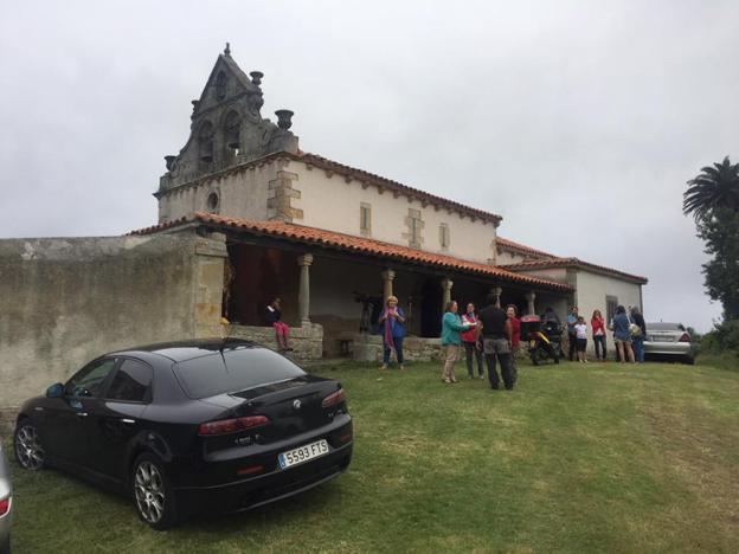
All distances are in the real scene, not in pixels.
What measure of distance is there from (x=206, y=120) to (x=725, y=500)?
1882 cm

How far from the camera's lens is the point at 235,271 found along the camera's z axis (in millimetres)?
15156

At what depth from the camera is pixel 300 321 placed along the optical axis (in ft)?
47.4

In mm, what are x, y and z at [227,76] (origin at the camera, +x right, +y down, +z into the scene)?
(-4900, -6950, 19500)

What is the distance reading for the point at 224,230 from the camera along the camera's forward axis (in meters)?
11.7

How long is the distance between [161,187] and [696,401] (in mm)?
18461

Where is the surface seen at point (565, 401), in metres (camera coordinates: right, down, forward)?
(3.23, 2.06, 9.27)

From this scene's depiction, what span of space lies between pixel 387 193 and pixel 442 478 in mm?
14970

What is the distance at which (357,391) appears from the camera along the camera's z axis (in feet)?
32.5

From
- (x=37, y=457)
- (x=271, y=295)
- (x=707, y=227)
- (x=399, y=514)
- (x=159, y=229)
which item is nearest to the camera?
(x=399, y=514)

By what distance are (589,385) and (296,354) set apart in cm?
626

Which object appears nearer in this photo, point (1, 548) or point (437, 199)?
point (1, 548)

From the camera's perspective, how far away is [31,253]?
344 inches

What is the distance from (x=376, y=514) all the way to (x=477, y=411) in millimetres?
3753

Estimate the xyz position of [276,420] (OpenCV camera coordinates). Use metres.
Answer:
(-0.75, 1.16, 4.54)

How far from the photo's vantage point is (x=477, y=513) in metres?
4.91

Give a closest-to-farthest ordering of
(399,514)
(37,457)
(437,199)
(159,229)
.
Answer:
(399,514), (37,457), (159,229), (437,199)

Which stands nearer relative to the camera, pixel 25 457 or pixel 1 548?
pixel 1 548

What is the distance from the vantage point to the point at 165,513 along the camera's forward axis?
4492 millimetres

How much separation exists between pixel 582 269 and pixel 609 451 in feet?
56.0

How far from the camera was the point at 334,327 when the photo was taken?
671 inches

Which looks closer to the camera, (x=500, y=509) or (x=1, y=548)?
(x=1, y=548)

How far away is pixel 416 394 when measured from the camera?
31.1ft
